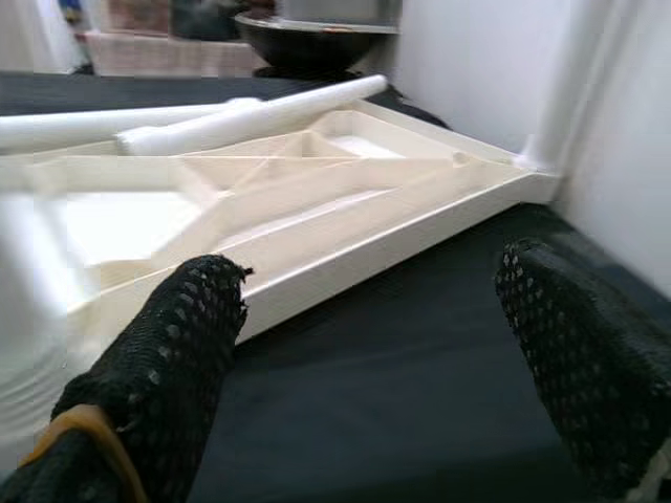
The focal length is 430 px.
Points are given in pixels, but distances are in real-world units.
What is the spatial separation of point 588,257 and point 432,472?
0.26m

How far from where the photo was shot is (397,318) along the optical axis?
0.887 feet

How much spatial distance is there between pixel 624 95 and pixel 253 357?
384 millimetres

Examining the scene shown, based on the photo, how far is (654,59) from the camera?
347 millimetres

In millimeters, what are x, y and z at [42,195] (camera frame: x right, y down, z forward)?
(-237, -43, 339)

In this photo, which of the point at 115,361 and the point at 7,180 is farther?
the point at 7,180

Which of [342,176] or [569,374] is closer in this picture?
[569,374]

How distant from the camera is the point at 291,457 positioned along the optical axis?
7.34 inches

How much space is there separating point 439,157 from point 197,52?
916mm

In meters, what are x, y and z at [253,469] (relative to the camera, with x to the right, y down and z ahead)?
(-0.036, 0.094, 0.180)

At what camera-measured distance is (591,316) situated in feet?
0.23

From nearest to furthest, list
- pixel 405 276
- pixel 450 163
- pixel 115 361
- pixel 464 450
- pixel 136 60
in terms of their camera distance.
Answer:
pixel 115 361 → pixel 464 450 → pixel 405 276 → pixel 450 163 → pixel 136 60

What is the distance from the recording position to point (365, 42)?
2.914 feet

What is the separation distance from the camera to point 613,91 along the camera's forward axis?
38.1 centimetres

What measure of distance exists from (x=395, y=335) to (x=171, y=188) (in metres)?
0.24

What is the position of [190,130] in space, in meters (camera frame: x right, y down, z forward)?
(-0.141, -0.114, 0.407)

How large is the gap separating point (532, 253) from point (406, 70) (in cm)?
83.2

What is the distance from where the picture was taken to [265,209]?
0.34 metres

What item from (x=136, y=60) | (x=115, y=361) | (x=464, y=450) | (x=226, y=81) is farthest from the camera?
(x=136, y=60)

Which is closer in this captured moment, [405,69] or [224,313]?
[224,313]

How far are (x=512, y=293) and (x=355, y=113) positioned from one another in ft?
1.56

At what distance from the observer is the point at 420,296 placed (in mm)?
291

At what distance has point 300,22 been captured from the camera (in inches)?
33.13
